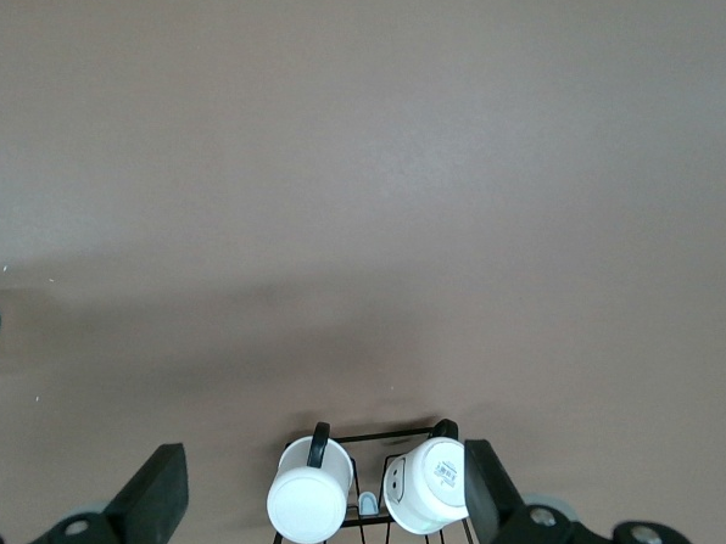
Work out how far the point at (88, 61) is from the camera's viewpoint. Answer in inches. No need to be exact. 23
Work out how far the point at (681, 358) is from the camera's viewpoint. Answer in inches. No need to be exact. 25
Work out how far the point at (195, 15) is from the camera's viewpoint. Answer in inches. No need to be exact. 22
Work out how far the point at (328, 20) is from the camera's viewpoint. Answer in inches. No need to be exact. 22
Work out how far the point at (197, 377) is from the camera's viewpoint. Answer in inches. No need to be exact. 25
Work out how far the point at (429, 433) is from the camera's viewpoint. Answer in inches. No need to be exact. 25
Report the depth value at the point at (295, 368). Answer in inches. No need to be exact. 25
What's the spatial distance between the point at (681, 358) and the point at (328, 20), in inches? No need to be exact. 25
